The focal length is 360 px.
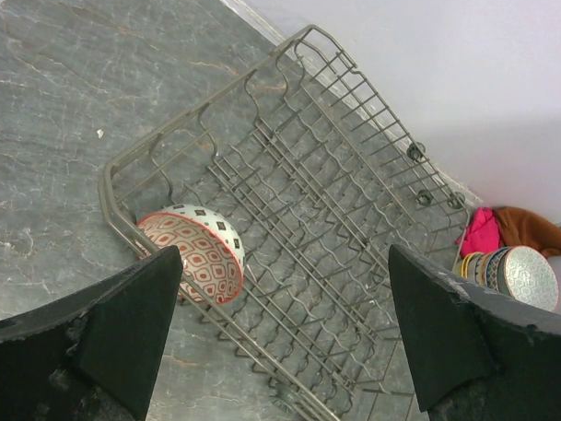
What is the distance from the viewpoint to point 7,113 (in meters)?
0.361

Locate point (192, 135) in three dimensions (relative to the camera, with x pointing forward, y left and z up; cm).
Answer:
(47.5, 11.6, 9.8)

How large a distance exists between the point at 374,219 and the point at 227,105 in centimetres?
31.7

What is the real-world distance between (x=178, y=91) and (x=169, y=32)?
0.313ft

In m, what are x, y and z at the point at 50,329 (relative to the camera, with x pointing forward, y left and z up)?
(0.076, 0.048, -0.025)

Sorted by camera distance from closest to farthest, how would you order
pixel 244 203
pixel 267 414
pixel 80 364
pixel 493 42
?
pixel 80 364, pixel 267 414, pixel 244 203, pixel 493 42

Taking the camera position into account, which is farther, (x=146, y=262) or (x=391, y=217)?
(x=391, y=217)

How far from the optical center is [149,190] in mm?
420

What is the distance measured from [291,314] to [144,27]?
434 millimetres

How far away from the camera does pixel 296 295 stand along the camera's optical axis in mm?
491

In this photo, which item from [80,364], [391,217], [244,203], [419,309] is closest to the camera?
[80,364]

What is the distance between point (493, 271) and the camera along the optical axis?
0.590 m

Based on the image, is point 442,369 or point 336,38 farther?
point 336,38

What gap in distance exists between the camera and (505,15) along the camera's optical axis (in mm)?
499

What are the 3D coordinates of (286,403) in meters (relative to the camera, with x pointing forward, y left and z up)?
(0.432, -0.007, -0.232)

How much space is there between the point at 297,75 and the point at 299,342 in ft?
1.452

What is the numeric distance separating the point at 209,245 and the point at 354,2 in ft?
1.448

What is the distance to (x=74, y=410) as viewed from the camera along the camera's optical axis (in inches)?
3.26

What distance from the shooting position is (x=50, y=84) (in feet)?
1.287

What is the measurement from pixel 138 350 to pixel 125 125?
372mm

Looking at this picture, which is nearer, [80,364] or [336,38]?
[80,364]

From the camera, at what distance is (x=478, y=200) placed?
0.864 meters

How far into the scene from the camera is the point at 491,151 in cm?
72.1
